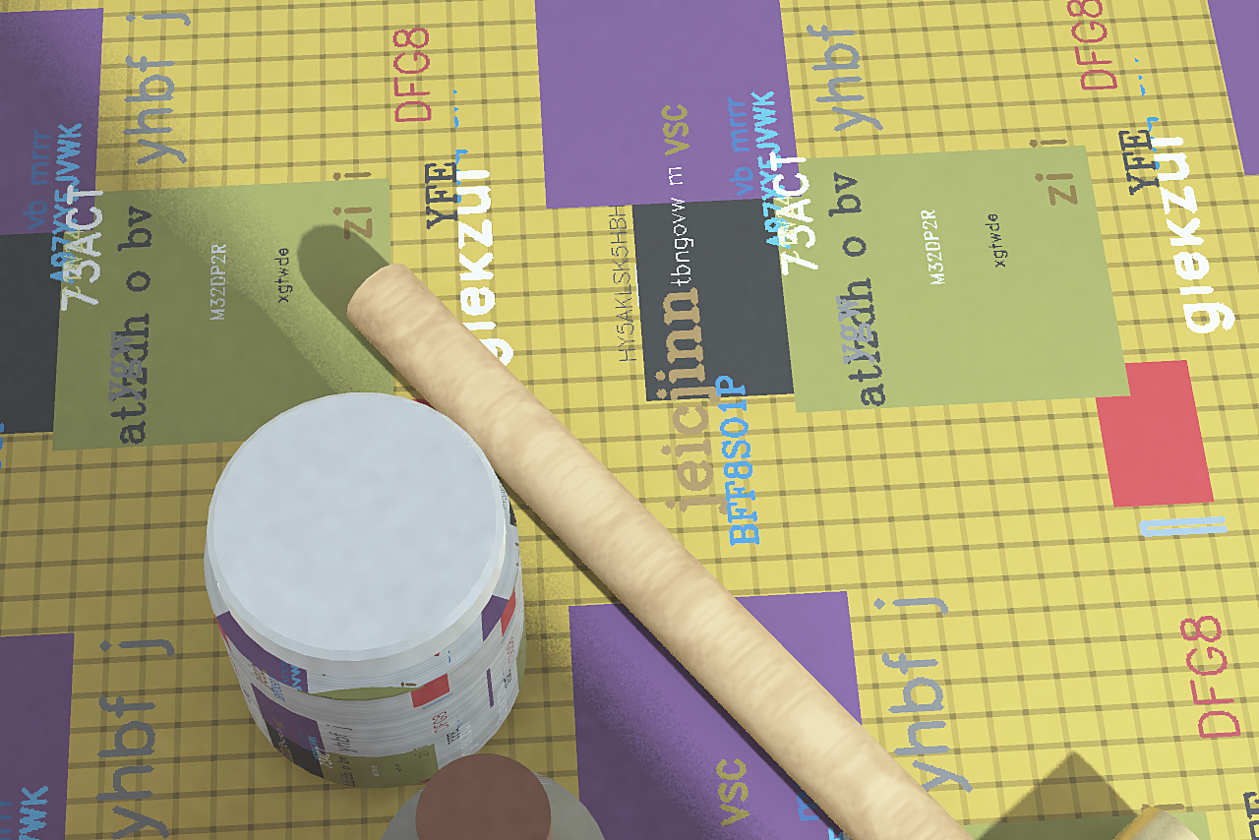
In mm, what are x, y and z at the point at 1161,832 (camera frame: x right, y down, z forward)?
(146, 114, 668)

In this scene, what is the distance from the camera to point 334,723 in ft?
2.125

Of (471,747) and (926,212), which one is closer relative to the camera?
(471,747)

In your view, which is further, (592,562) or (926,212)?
(926,212)

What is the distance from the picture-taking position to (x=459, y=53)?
82.0 centimetres

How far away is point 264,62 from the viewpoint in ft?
2.681

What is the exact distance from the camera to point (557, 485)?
71.7cm

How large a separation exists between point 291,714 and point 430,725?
0.123 ft

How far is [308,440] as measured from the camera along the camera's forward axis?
2.109ft

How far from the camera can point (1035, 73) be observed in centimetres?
81.8

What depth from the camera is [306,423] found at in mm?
645

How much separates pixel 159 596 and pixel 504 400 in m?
0.118

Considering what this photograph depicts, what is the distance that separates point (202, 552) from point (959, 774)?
0.235 meters

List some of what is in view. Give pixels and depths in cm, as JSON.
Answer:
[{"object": "jar", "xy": [368, 588], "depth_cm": 62.3}]

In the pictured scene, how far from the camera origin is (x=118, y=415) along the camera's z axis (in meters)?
0.754

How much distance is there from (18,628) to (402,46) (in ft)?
0.780

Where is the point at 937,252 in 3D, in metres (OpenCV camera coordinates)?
(0.100, -0.054, 0.785)

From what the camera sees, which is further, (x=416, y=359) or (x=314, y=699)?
(x=416, y=359)
